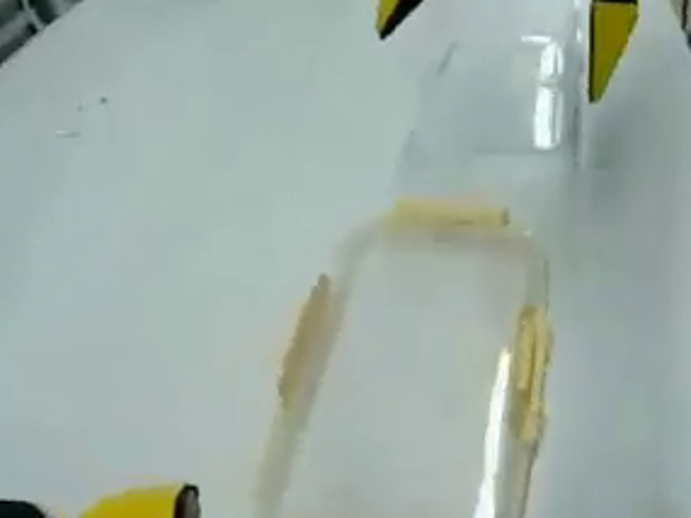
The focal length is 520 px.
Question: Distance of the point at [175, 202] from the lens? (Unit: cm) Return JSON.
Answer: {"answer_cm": 35.7}

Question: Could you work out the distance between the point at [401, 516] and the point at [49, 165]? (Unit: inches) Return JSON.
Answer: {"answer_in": 18.4}

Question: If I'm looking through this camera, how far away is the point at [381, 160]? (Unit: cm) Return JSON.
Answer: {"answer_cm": 33.1}

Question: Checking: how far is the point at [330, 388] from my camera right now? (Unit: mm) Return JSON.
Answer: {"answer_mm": 234}

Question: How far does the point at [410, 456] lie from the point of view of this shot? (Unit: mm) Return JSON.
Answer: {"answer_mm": 203}

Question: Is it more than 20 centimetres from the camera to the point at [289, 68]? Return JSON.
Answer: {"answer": true}

